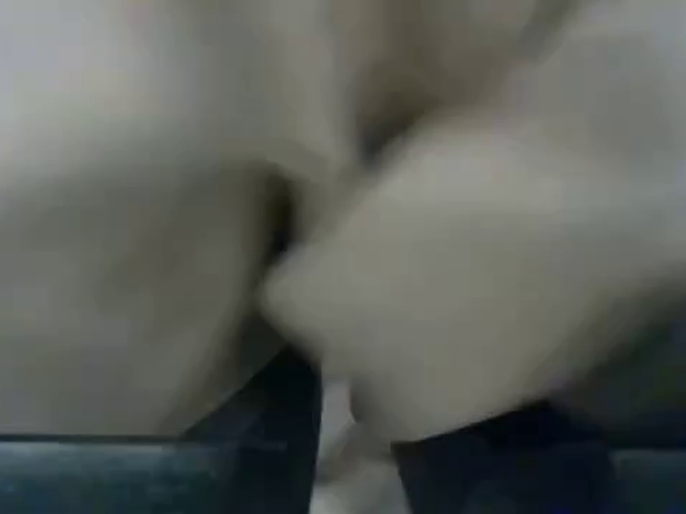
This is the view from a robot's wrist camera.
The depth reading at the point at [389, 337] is 6.7 centimetres.
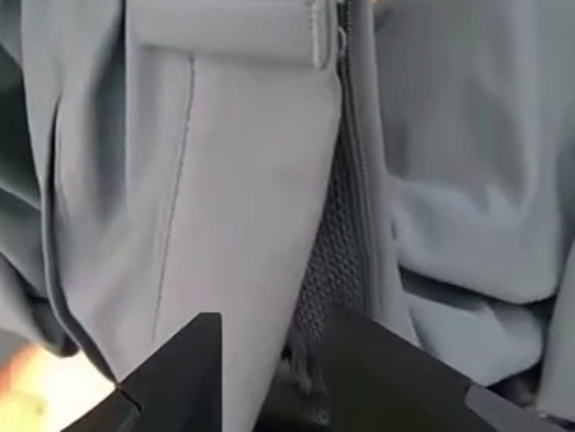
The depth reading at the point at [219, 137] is 14.7 centimetres.
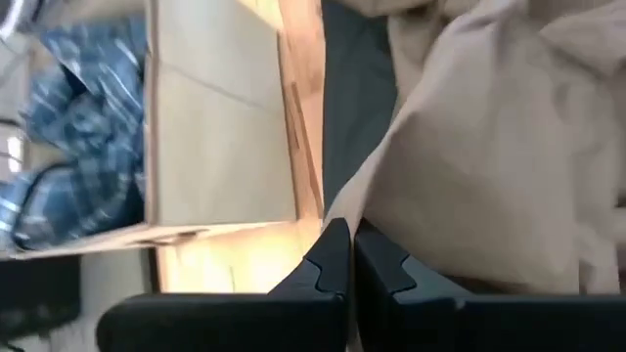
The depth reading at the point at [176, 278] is 53.5 centimetres.
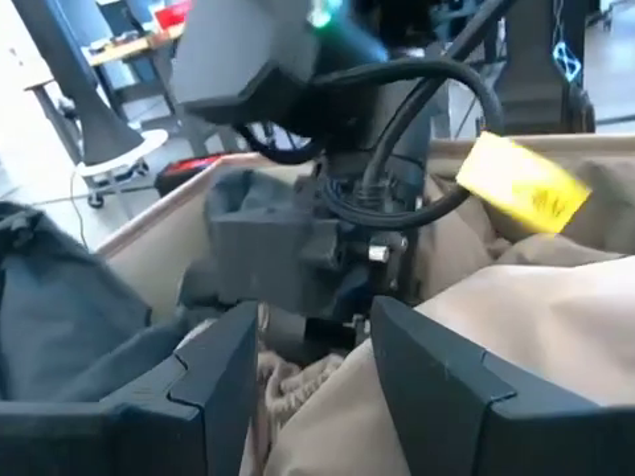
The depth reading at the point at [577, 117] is 43.3 centimetres.
